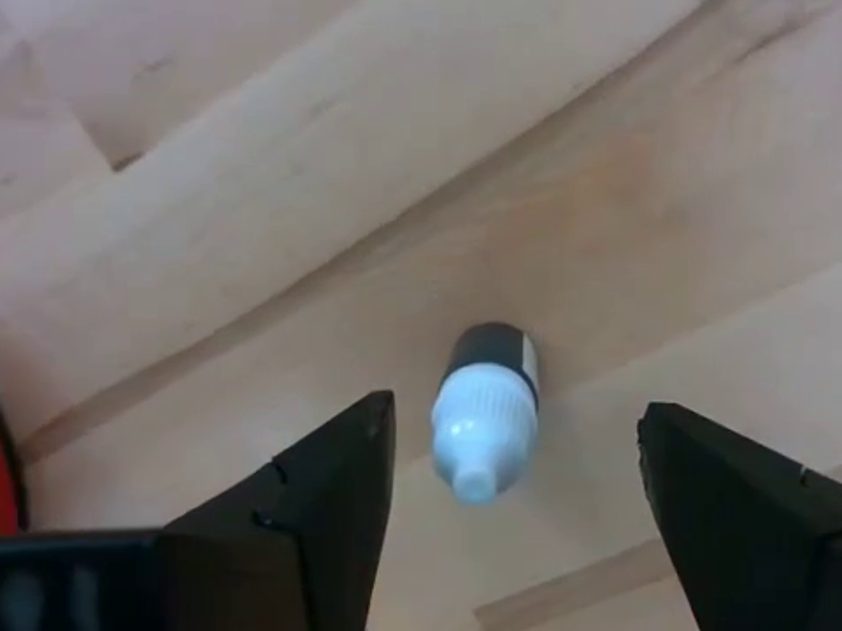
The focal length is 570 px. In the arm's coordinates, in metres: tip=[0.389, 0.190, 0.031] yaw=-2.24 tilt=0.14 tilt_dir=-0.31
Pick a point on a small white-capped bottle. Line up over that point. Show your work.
Small white-capped bottle: at (485, 407)
Going straight down, the gripper lands at: (524, 420)
Offset right in the image: about -0.008 m
Offset up in the image: about 0.004 m
Image right, in the arm's axes = (cos(yaw), sin(yaw)) = (cos(-2.24), sin(-2.24)) = (-0.620, -0.784)
Image up, in the arm's axes = (-sin(yaw), cos(yaw)) = (0.784, -0.620)
Move = offset right * image right + offset up * image up = -0.008 * (-0.620, -0.784) + 0.004 * (0.784, -0.620) = (0.008, 0.004) m
New position = tip + move = (0.389, 0.190) + (0.008, 0.004) = (0.397, 0.194) m
Length of the move = sqrt(0.008^2 + 0.004^2) = 0.009 m
Lined up before the move (within 0.02 m)? 0.009 < 0.02, so yes
